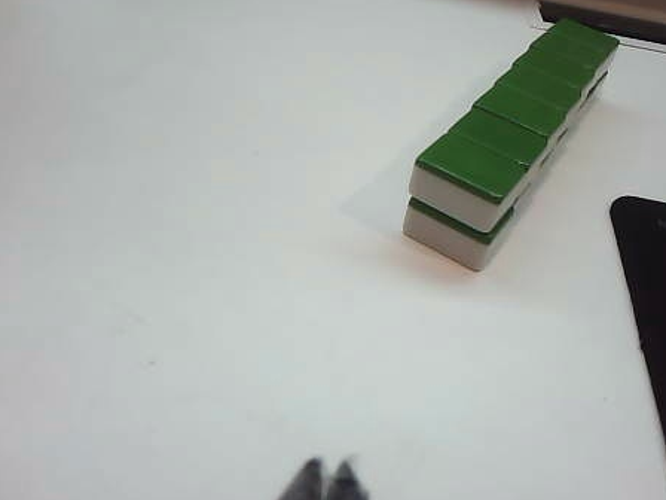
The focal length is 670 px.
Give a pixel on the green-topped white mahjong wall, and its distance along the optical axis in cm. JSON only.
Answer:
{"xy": [510, 139], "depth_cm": 32.1}

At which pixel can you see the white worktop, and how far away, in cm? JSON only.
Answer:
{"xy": [201, 280], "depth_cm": 28.8}

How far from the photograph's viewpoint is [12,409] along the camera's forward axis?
0.235m

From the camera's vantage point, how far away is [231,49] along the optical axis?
1.452 feet

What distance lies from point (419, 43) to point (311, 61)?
0.095 m

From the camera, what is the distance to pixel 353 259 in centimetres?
30.9

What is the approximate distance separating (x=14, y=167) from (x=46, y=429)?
14.5 cm

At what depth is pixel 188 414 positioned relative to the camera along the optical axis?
0.241 m

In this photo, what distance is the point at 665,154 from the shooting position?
0.424m

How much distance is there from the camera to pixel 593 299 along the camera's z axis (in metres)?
0.311

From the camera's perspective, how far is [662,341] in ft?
0.953

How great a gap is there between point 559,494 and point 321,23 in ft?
1.219

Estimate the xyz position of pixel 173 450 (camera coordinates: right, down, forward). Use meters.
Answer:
(-0.052, 0.065, 0.231)

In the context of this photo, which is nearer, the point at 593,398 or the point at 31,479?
the point at 31,479

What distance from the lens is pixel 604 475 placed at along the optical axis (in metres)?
0.242

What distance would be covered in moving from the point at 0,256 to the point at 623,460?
0.254 metres

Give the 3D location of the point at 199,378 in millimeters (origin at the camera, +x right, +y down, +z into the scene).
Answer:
(-48, 46, 252)

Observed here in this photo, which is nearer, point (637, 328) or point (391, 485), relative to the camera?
point (391, 485)

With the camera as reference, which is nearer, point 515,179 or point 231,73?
point 515,179
